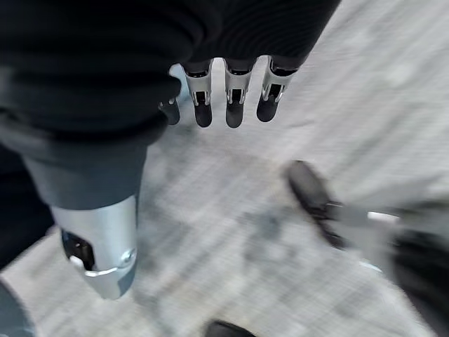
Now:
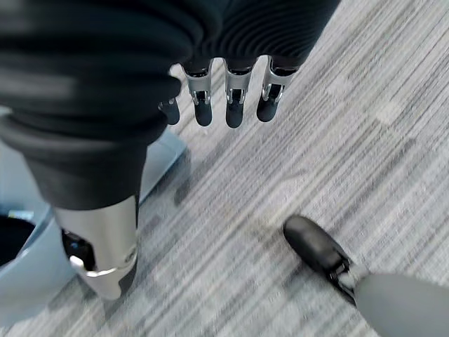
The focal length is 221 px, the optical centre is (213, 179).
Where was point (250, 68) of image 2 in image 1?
on the gripper
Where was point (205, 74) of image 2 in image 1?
on the gripper
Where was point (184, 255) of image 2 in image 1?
[189, 191]
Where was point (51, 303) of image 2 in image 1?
hidden
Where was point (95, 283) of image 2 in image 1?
on the gripper
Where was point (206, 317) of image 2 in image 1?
[206, 246]
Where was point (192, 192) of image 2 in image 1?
[200, 132]
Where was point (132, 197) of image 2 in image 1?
on the gripper
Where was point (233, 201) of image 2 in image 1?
[240, 144]
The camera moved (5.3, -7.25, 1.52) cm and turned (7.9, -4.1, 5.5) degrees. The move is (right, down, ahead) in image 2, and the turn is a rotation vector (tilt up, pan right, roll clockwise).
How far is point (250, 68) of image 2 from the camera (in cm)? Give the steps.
Match in image 1: it moves with the camera, so can't triangulate
Estimated depth ≈ 12.0 cm
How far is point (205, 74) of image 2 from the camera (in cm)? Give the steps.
Match in image 1: it moves with the camera, so can't triangulate
Estimated depth ≈ 13.6 cm
